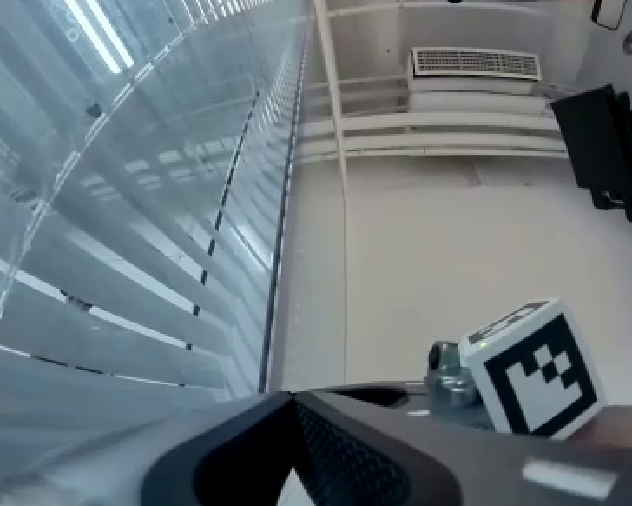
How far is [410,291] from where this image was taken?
143.9 centimetres

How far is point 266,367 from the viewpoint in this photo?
17.6cm

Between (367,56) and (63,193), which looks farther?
(367,56)

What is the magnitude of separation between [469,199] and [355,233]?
34.87 inches

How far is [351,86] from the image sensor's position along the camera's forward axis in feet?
5.349

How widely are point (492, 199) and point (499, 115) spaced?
0.576 meters

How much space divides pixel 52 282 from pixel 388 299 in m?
1.465

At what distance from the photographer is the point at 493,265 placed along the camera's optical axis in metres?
1.485

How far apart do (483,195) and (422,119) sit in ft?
2.451

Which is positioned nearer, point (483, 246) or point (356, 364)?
point (356, 364)

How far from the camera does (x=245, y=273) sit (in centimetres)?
20.9

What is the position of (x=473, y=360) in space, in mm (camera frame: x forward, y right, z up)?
(108, 73, -49)

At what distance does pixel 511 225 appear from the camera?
5.279 feet

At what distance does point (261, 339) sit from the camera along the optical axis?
18.4 centimetres

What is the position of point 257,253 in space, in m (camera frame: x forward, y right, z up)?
(0.217, -0.049, 0.000)

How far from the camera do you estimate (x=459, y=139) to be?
1.521 metres

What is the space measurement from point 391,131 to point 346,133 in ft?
0.948

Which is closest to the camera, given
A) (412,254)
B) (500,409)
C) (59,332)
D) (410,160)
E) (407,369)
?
(59,332)

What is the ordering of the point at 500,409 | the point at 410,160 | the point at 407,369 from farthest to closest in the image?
the point at 410,160 → the point at 407,369 → the point at 500,409

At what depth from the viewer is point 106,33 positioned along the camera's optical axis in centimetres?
7.8

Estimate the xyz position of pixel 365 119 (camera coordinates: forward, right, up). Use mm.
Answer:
(1430, 299, 775)

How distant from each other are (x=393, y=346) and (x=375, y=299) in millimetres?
267

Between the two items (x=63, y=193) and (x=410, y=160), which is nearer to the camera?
(x=63, y=193)
